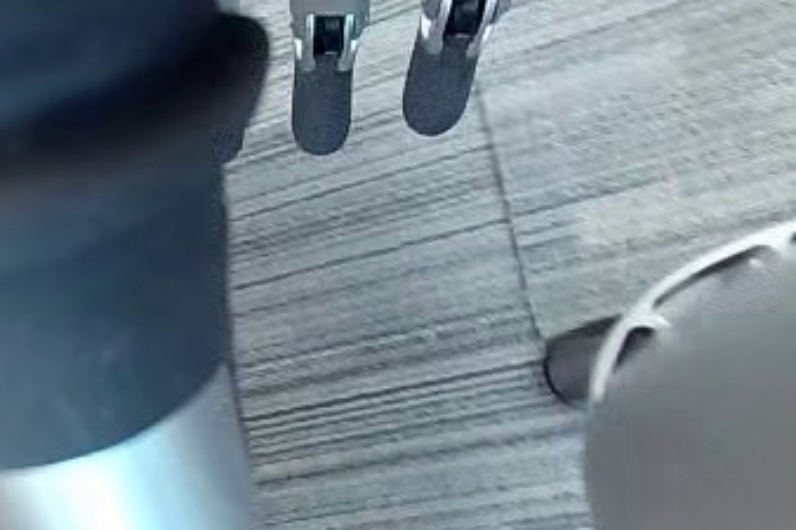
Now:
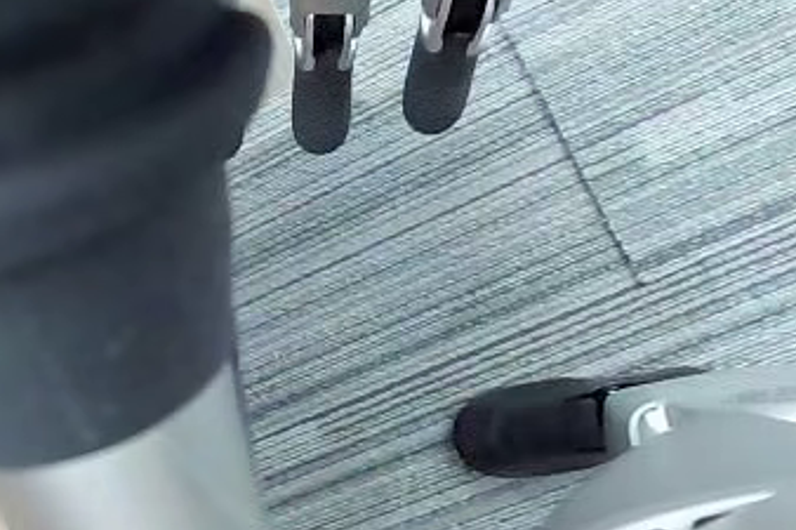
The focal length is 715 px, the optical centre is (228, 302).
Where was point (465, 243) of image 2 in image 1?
[390, 287]
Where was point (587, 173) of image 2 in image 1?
[520, 240]
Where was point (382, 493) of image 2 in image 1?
[267, 508]
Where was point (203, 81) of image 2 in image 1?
on the gripper
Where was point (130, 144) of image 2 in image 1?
on the gripper
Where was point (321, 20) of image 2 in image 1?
on the gripper
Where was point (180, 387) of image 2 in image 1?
on the gripper
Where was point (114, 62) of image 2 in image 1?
on the gripper
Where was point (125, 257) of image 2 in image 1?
on the gripper
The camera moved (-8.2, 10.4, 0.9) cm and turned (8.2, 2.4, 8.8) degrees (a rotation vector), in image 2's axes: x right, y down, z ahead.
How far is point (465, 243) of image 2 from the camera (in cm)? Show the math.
In image 1: (390, 287)
Lens distortion: small
Corrected for the turn = (390, 287) rotated by (-8.2, -2.4, -8.8) degrees = (363, 367)
Parallax in y = 367 − 243 = 124 px
Pixels from centre = 367 − 302 = 65 px
Depth = (focal length × move down − pixels from centre × move ahead) ÷ parallax = (715 × 10.4 − 65 × 0.9) ÷ 124 = (7436 − 58.5) ÷ 124 = 7377.5 ÷ 124 = 59.5 cm
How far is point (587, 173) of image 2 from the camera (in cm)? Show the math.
In image 1: (520, 240)
Lens distortion: small
Corrected for the turn = (520, 240) rotated by (-8.2, -2.4, -8.8) degrees = (479, 302)
Parallax in y = 302 − 173 = 129 px
Pixels from centre = 302 − 302 = 0 px
Depth = (focal length × move down − pixels from centre × move ahead) ÷ parallax = (715 × 10.4 − 0 × 0.9) ÷ 129 = (7436 − 0) ÷ 129 = 7436 ÷ 129 = 57.6 cm
